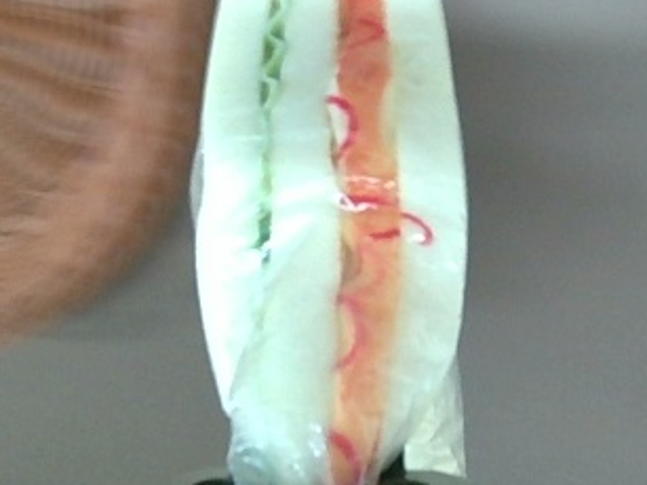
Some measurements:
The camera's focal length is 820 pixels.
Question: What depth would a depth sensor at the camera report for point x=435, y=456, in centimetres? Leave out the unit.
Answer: 13.0

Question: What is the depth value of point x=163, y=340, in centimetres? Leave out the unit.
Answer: 38.9

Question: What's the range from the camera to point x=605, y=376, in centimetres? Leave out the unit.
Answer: 36.1

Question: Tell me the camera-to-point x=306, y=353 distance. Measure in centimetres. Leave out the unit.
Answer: 13.3

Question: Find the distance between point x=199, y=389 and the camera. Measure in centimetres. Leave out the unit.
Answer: 39.7

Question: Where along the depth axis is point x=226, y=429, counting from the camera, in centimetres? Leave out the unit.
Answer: 40.4

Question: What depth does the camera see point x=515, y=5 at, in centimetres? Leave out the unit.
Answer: 30.4

